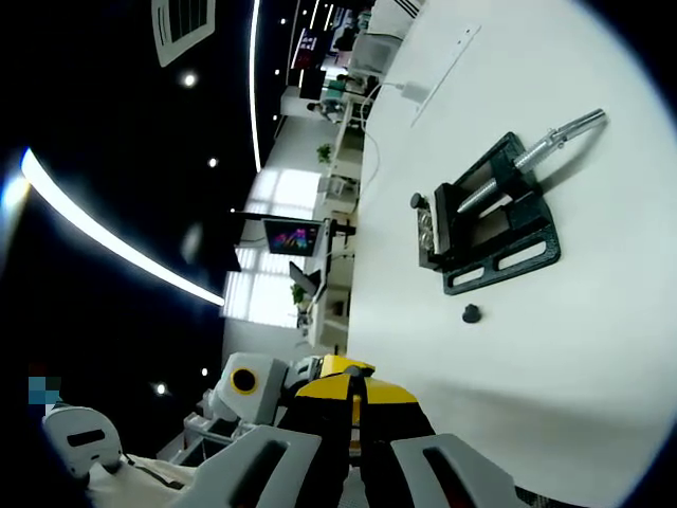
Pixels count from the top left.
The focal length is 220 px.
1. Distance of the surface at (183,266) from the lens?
~2.5 m
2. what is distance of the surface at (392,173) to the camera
~0.5 m
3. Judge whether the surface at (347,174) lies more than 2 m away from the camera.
yes
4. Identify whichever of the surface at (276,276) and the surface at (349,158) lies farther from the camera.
the surface at (276,276)
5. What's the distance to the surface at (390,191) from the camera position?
~0.5 m
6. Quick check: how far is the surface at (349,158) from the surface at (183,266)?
~3.2 m
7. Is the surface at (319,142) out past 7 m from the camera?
no
